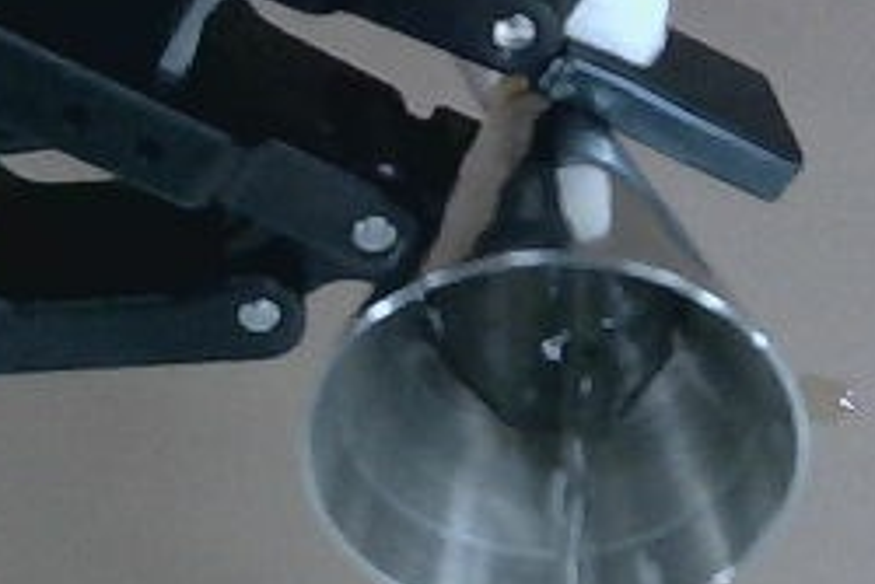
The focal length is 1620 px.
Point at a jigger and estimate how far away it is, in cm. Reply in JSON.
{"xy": [551, 431], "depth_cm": 17.9}
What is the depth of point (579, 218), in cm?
15.4
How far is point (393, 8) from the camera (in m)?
0.172
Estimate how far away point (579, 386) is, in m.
0.178
